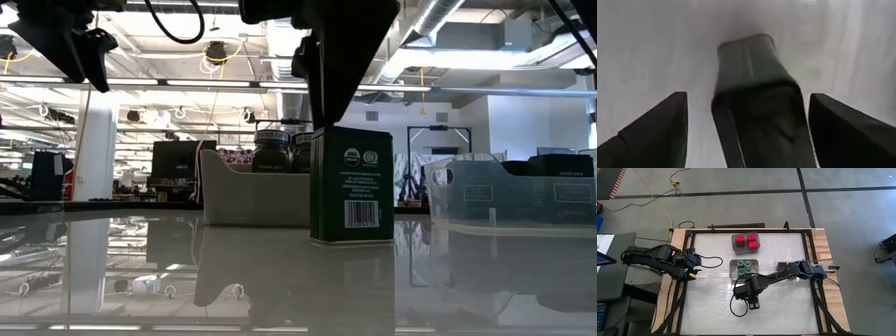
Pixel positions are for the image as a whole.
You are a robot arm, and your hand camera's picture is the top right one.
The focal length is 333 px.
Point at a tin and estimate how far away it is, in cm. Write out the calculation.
Position in the image: (764, 133)
Opposite edges: (720, 144), (807, 123)
Apparent size = sqrt((807 - 720)**2 + (144 - 123)**2) = 89 px
Actual size ~ 2.9 cm
Distance = focal length * actual size / apparent size = 333 * 2.9 / 89 = 10.9 cm
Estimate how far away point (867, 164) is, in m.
0.07
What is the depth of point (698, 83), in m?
0.20
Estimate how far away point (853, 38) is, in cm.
18.9
